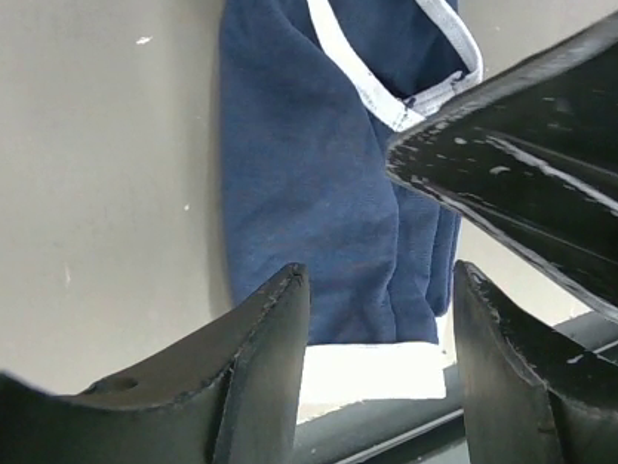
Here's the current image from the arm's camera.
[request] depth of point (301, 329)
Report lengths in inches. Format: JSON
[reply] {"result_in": 5.5}
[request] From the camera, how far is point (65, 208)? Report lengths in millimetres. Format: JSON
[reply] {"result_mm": 174}
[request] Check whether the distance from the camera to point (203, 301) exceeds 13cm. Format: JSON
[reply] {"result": true}
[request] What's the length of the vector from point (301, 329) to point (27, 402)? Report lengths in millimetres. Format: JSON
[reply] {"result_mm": 100}
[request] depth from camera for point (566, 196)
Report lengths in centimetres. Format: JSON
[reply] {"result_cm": 12.6}
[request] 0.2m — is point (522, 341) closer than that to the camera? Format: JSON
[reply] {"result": true}
